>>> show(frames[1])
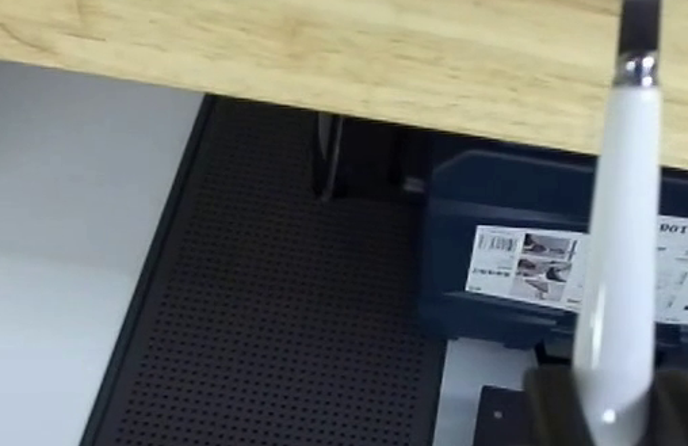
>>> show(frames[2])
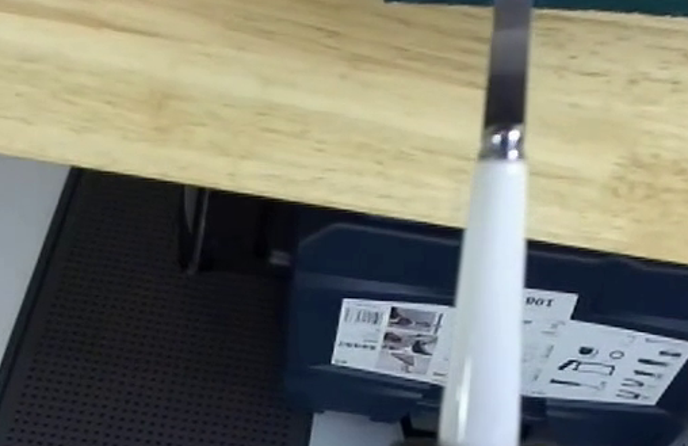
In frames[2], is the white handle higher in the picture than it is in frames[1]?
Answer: No
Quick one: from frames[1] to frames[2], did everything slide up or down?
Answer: Down
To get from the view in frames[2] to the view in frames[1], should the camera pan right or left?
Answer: Left
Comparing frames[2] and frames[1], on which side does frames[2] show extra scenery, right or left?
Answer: Right
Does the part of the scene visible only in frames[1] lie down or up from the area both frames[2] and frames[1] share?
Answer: Down
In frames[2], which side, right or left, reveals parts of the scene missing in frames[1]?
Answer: Right
